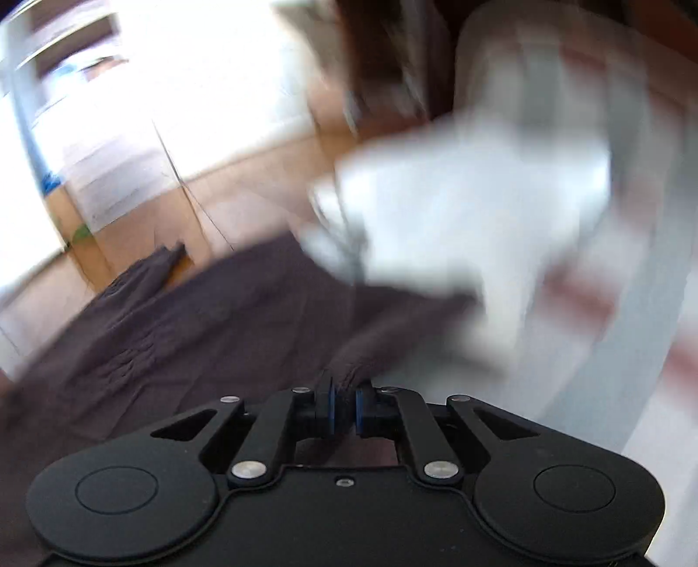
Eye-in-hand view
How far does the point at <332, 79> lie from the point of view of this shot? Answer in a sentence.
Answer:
Relative to the camera, the point at <332, 79> sits at a depth of 117.3 centimeters.
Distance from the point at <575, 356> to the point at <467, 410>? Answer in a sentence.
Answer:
A straight line from the point at <467, 410> to the point at <575, 356> would be 17.7 centimeters long.
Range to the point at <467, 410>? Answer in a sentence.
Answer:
In this image, the depth of the point at <467, 410> is roughly 8.1 centimeters.
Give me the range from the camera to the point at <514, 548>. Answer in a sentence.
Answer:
The point at <514, 548> lies at roughly 3.6 centimeters from the camera.
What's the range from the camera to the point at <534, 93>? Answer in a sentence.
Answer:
From the viewpoint of this photo, the point at <534, 93> is 33.6 centimeters away.
